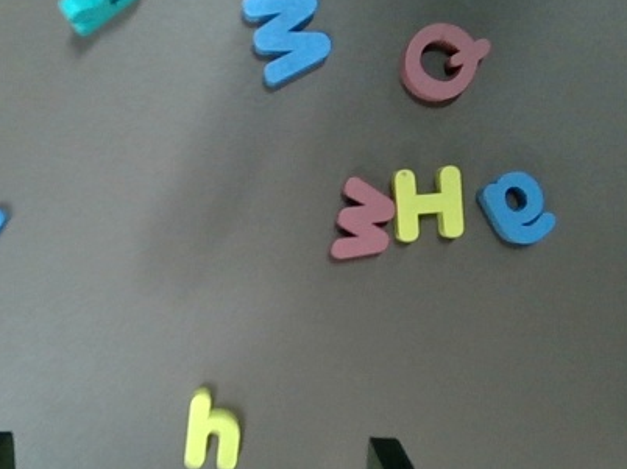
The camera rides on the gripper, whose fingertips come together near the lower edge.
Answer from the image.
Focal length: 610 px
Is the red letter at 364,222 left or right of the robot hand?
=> right
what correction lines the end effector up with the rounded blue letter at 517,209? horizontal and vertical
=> 14.1 centimeters right, 6.6 centimeters up
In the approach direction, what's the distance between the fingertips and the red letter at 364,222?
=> 10.8 centimeters
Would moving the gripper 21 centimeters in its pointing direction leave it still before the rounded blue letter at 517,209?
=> no
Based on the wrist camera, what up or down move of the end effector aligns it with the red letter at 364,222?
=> 6.0 centimeters up
